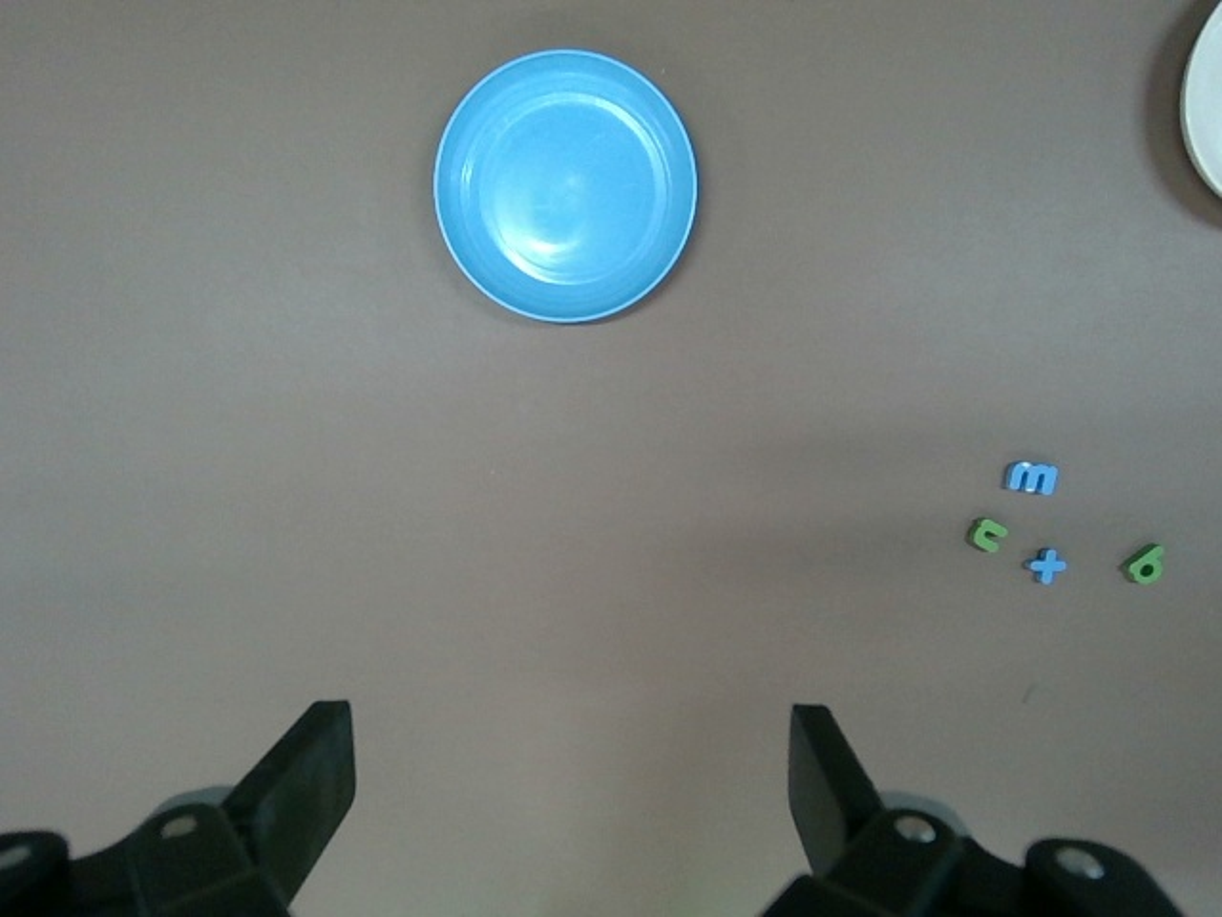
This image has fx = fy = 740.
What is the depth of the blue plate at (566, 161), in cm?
54.3
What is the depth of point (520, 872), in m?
0.666
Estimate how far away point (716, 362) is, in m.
0.601
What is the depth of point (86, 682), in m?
0.642
